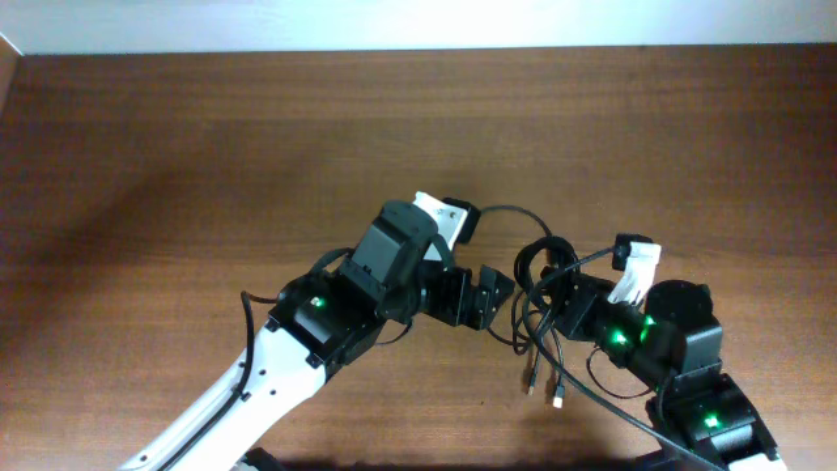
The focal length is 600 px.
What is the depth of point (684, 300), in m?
0.55
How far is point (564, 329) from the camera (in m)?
0.64
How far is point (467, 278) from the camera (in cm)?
61.8
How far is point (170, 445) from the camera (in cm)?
43.4
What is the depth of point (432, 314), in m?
0.65
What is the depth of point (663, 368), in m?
0.58
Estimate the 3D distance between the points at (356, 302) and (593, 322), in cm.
26.6
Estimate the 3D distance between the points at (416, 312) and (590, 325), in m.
0.19
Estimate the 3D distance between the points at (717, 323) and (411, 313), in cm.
28.4
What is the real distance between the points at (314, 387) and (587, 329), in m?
0.31
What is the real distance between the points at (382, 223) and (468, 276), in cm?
14.1
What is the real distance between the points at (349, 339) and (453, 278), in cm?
16.1
